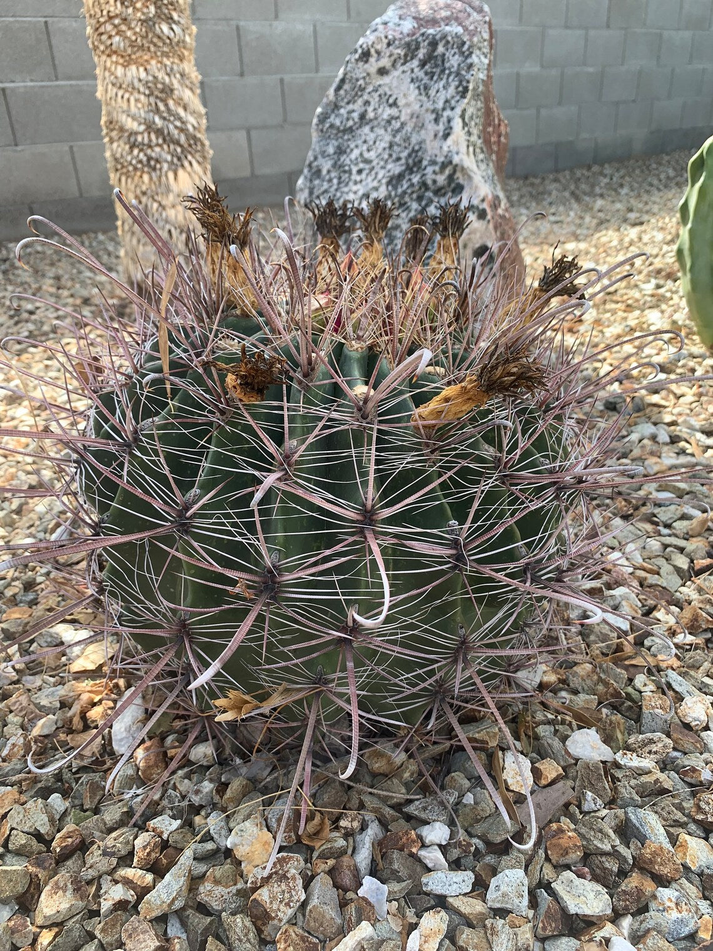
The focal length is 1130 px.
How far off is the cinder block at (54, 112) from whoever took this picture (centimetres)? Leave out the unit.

450

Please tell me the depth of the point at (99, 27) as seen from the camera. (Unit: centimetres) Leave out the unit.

310

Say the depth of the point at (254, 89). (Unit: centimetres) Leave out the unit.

509

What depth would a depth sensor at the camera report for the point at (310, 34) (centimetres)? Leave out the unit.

516

